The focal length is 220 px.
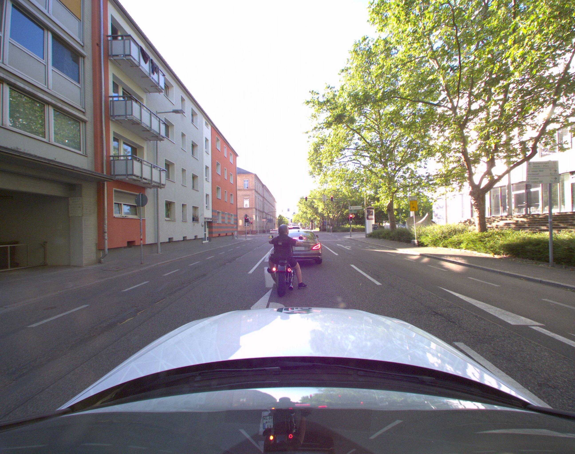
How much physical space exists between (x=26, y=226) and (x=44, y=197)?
1456mm

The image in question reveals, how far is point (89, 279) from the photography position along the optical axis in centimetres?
709

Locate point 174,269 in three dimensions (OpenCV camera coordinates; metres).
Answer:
(-4.69, 1.73, 8.61)

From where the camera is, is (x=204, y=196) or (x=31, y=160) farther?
(x=204, y=196)

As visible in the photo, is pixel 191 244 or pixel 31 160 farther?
pixel 191 244

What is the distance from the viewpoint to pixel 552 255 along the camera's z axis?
24.2 ft

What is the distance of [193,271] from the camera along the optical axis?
26.2ft

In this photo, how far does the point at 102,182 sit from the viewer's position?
9.40m

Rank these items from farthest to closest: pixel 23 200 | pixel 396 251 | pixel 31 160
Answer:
1. pixel 396 251
2. pixel 23 200
3. pixel 31 160

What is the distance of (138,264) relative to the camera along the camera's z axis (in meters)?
9.62

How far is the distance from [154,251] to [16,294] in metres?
8.06

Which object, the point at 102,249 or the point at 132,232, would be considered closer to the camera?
the point at 102,249

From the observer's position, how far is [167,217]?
50.0 feet

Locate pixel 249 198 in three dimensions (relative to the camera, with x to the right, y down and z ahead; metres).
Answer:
(-9.41, -6.00, 48.71)

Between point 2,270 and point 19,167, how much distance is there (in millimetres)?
4431

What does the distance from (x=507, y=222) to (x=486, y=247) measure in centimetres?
1016

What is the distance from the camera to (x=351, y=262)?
9.20 meters

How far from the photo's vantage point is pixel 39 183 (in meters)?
7.85

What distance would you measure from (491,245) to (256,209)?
45.3 meters

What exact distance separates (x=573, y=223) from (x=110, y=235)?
24.7m

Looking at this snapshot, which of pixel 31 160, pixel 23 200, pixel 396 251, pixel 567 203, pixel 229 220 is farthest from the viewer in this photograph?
pixel 229 220

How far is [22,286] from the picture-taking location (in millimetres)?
6052

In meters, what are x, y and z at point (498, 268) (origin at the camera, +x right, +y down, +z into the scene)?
(7.03, 1.44, 7.32)
